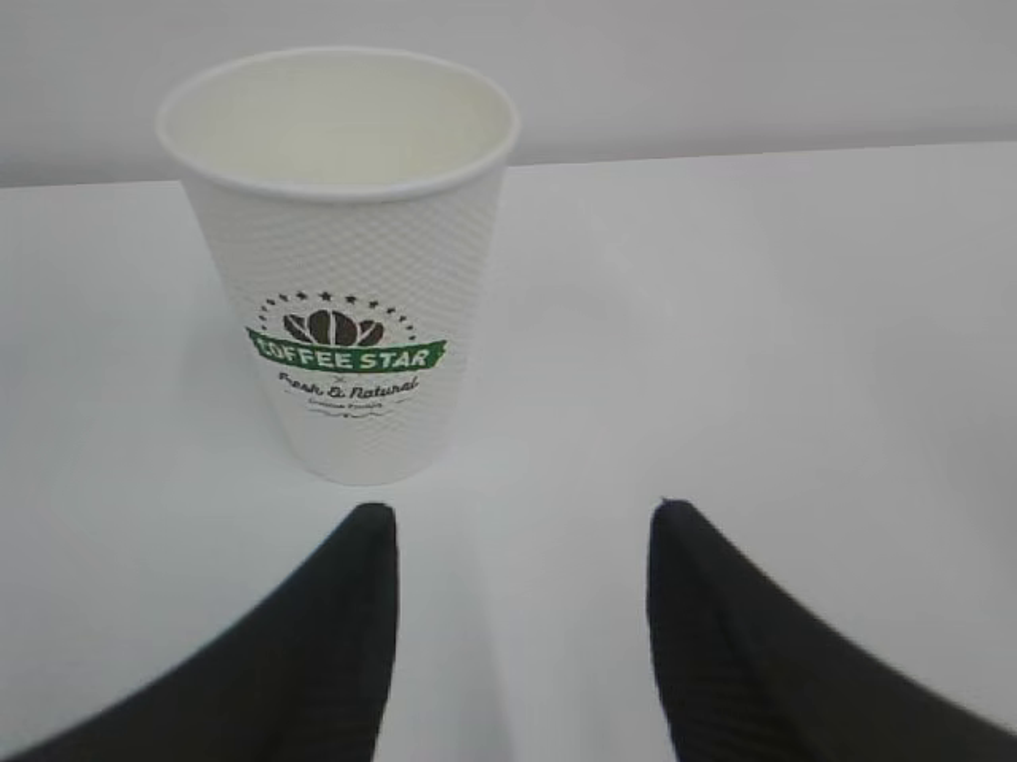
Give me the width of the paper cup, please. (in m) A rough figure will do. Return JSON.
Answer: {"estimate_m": 0.08}
